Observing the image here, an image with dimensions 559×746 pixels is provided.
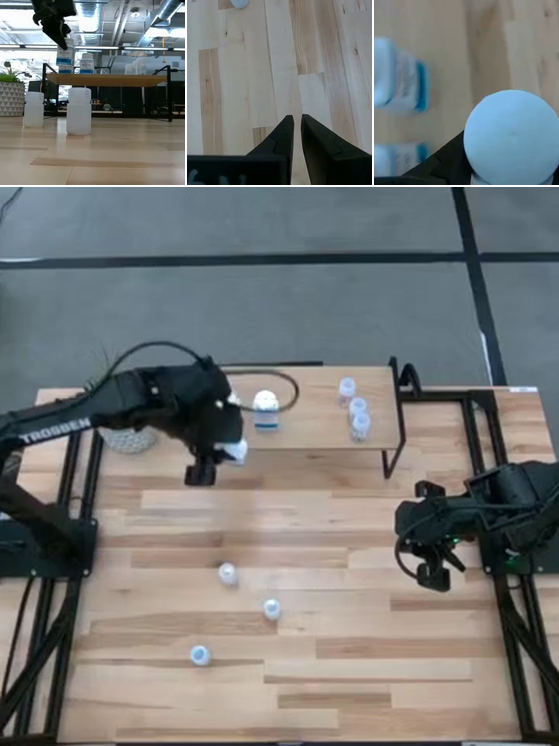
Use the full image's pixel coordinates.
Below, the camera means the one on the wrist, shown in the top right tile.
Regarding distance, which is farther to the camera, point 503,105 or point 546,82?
point 546,82

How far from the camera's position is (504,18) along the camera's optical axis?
367 mm

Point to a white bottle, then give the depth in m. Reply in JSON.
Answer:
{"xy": [513, 141], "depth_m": 0.077}

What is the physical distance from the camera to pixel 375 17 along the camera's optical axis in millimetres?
466

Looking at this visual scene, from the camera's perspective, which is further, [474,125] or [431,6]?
[431,6]

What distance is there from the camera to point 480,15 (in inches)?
15.14

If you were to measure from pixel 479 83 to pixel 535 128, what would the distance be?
278mm

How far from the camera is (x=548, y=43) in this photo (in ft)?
1.08

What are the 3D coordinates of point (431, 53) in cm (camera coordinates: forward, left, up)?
(40.0, 6.6, 7.4)

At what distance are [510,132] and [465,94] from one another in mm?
280

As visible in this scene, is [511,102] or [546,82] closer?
[511,102]

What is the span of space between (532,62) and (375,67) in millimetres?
261

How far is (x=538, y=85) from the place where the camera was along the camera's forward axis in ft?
1.05

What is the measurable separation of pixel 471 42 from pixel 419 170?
0.34 m

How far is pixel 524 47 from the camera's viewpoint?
34.2 cm

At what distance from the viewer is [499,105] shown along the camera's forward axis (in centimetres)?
8.2

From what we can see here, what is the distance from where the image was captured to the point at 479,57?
36.5 centimetres

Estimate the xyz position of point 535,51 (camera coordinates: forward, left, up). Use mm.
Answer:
(335, -117, 69)
